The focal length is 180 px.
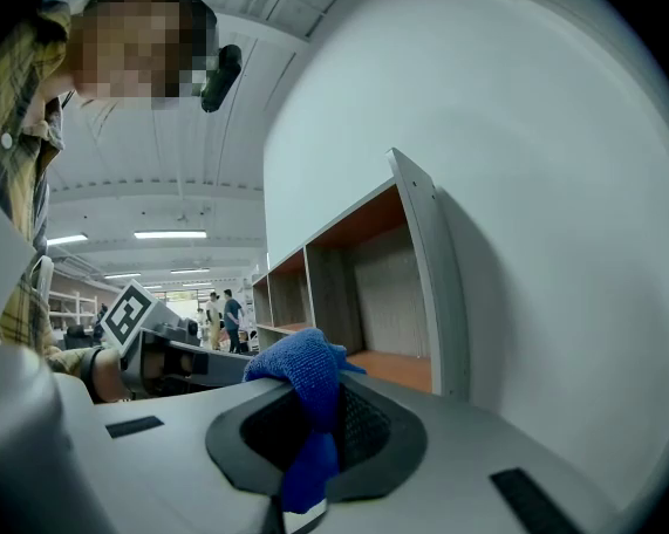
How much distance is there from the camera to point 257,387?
0.237 feet

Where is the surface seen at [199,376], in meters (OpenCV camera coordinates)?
(-0.111, 0.090, 0.107)

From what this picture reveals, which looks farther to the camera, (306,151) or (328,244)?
(306,151)

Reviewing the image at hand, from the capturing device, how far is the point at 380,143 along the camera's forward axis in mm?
397

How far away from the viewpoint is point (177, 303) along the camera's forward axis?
3.612m

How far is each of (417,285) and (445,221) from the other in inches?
5.06

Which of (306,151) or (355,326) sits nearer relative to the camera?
(355,326)

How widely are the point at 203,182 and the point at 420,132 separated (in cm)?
277.4

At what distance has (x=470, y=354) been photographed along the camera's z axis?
240 mm

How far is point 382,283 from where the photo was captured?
0.397m

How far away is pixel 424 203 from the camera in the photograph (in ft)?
0.749

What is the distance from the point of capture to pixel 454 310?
212 millimetres

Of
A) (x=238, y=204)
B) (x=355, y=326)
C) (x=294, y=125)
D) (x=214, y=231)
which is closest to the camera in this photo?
(x=355, y=326)

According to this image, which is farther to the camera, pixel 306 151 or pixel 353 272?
pixel 306 151

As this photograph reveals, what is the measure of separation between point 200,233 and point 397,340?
3.412 m

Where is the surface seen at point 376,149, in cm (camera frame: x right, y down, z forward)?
(11.1, -30.4, 40.8)

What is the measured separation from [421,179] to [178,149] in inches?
94.92

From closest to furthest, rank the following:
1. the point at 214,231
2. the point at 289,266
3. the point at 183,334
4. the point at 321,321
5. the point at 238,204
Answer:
the point at 183,334
the point at 321,321
the point at 289,266
the point at 238,204
the point at 214,231

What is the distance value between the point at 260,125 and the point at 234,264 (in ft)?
11.945

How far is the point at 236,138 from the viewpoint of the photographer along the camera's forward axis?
1.556 m

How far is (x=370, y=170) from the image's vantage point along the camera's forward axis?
42.7 centimetres

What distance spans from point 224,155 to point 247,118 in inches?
23.34

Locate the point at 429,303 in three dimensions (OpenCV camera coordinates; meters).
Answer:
(0.103, 0.039, 0.177)
